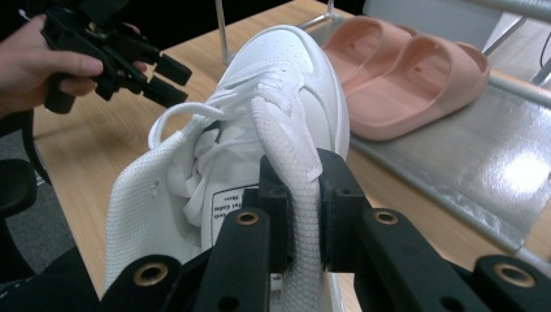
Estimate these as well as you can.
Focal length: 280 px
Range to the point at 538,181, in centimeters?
30.5 cm
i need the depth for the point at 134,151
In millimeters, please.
355 mm
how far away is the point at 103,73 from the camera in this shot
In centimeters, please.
27.4 cm
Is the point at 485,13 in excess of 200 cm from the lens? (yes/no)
No
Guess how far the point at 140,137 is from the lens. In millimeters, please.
370 mm
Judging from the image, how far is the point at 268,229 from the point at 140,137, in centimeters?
35.2 cm
